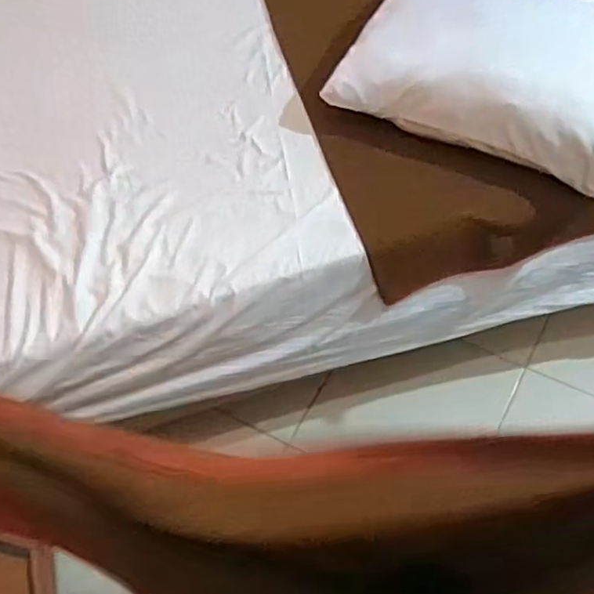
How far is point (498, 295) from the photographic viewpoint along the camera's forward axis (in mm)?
1077

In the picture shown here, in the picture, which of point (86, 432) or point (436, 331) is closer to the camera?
point (86, 432)

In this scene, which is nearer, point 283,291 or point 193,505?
point 193,505

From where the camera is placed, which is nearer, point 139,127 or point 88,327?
point 88,327

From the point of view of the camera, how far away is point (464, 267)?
100.5 cm

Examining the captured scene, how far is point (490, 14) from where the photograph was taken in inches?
37.34

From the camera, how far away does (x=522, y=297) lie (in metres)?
1.118

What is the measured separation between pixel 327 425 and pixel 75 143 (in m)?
0.759

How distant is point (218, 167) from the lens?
1.121 m

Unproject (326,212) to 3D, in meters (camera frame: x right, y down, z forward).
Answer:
(0.051, -0.136, 1.027)

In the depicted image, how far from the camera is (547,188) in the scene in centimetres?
99.1

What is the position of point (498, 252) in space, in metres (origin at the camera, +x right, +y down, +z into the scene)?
(0.330, -0.073, 0.987)

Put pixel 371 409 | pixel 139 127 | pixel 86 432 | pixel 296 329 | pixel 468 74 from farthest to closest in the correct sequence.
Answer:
pixel 371 409, pixel 139 127, pixel 296 329, pixel 468 74, pixel 86 432

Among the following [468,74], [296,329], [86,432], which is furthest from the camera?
[296,329]

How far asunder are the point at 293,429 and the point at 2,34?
1.034 meters

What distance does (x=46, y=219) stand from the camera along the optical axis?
1106mm

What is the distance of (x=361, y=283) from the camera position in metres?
1.009

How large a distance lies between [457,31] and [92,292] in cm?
69.0

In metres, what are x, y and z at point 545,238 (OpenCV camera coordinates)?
(0.426, -0.101, 1.026)

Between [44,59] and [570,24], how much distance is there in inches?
40.31

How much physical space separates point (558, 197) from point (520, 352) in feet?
1.444

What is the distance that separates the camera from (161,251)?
3.391 feet

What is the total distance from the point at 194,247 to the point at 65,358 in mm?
256
